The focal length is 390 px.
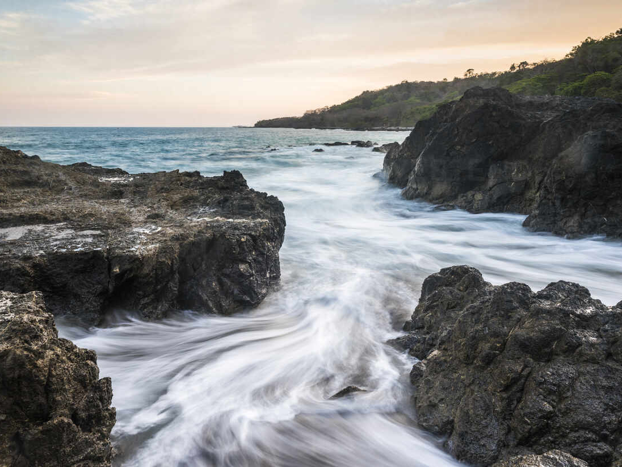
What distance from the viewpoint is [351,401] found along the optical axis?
3.53m

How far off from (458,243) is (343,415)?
6.29 meters

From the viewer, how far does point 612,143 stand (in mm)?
7965

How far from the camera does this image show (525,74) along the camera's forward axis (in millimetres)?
69028

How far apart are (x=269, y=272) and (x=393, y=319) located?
6.44ft

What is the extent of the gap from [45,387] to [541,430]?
285cm

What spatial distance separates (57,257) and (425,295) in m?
4.19

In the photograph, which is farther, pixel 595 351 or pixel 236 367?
pixel 236 367

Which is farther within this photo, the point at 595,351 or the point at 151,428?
the point at 151,428

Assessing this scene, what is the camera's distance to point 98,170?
8.89 metres

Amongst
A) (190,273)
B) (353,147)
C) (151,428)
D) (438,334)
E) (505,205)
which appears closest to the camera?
(151,428)

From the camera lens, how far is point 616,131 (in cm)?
805

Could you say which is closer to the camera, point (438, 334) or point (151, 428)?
point (151, 428)

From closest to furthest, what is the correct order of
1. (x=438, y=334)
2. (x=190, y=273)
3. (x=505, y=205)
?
(x=438, y=334) < (x=190, y=273) < (x=505, y=205)

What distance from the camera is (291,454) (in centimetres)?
300

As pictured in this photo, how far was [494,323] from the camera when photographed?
300 centimetres

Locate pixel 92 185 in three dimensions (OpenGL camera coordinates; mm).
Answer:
(-3946, 869, -7185)

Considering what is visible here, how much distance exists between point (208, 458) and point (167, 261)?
2.34 meters

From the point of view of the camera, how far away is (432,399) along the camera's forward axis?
3.13m

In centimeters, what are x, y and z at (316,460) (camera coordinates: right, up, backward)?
(5, -174, -298)

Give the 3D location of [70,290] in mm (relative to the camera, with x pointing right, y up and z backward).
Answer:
(-2592, -609, -4283)

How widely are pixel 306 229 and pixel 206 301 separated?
519 centimetres

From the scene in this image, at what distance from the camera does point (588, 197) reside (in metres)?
8.03
